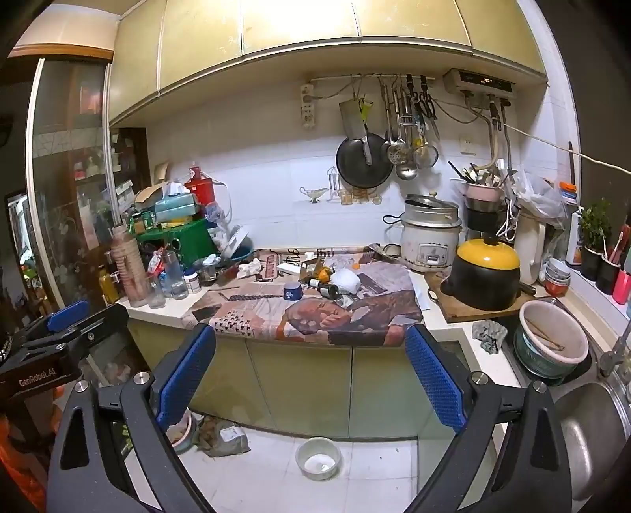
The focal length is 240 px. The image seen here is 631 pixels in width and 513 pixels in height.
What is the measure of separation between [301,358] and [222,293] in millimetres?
377

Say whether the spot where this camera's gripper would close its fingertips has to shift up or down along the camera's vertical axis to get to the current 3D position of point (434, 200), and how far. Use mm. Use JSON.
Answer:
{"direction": "up", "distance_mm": 248}

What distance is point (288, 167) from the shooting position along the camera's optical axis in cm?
99.9

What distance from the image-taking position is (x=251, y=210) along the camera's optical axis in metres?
1.107

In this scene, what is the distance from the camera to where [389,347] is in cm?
60.7

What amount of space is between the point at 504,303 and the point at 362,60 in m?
0.920

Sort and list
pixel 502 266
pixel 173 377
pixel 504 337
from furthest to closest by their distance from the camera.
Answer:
1. pixel 502 266
2. pixel 504 337
3. pixel 173 377

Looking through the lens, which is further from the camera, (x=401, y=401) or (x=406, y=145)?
(x=406, y=145)

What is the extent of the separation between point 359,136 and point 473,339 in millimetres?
784

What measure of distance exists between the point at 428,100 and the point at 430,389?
39.92 inches

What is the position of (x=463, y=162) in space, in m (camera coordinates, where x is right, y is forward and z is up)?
(0.676, 0.837, 0.428)

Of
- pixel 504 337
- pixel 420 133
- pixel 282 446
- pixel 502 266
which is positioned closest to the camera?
pixel 504 337

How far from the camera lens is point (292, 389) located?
76.6 centimetres

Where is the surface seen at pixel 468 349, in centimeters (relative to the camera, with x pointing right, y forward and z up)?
(39.5, 47.5, -22.0)

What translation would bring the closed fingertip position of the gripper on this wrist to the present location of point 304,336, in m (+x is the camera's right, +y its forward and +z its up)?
(-0.012, 0.494, -0.164)

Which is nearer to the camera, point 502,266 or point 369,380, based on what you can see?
point 502,266

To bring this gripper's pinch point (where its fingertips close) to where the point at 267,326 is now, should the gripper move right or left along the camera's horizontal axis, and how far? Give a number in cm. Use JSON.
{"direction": "left", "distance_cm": 11.7}

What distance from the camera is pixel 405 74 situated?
69.2cm

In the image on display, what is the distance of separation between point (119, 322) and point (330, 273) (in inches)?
28.18

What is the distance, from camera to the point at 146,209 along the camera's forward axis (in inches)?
36.40

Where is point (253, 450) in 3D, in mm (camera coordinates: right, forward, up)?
(-269, 888, -916)

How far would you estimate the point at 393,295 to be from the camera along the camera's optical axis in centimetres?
73.5

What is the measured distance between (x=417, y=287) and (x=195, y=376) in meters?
0.788

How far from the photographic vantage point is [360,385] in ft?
2.299

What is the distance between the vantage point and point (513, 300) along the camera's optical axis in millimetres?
519

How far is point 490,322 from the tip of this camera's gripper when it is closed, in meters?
0.606

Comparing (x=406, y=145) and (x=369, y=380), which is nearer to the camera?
(x=369, y=380)
